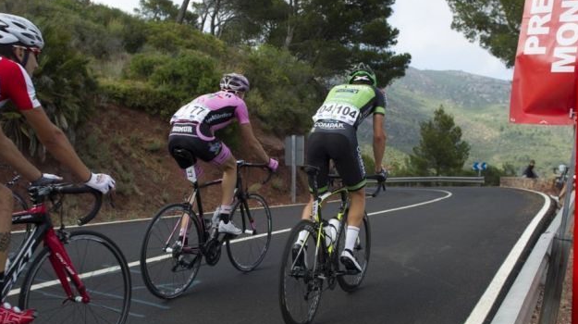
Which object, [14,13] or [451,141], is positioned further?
[451,141]

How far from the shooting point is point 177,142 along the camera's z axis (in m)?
4.81

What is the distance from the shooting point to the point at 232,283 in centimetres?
521

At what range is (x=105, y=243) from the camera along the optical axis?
333 centimetres

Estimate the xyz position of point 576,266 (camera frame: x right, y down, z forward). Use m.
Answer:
(2.10, 0.76, 3.74)

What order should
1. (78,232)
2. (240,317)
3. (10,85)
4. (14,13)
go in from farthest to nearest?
(14,13) > (240,317) > (78,232) > (10,85)

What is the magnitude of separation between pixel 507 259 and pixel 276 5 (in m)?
26.5

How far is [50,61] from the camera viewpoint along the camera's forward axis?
33.5ft

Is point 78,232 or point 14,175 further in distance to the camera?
point 14,175

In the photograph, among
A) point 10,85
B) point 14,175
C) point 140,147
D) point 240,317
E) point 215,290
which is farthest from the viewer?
point 140,147

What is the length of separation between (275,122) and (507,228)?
11.0 m

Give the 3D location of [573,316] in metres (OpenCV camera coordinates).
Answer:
(2.09, 1.13, 3.77)

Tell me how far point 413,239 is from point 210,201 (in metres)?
6.26

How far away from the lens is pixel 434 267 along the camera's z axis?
6.17 meters

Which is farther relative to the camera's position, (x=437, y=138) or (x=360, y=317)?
(x=437, y=138)

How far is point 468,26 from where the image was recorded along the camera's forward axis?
28546mm

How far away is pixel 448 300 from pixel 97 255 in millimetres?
3273

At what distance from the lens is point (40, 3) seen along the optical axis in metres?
19.5

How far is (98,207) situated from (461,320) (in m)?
3.09

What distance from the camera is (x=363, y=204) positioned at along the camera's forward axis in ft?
15.7

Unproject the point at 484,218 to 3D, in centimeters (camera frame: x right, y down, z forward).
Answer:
(427, 122, 1113)

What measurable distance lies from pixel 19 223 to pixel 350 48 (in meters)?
27.7

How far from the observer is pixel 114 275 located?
11.2ft
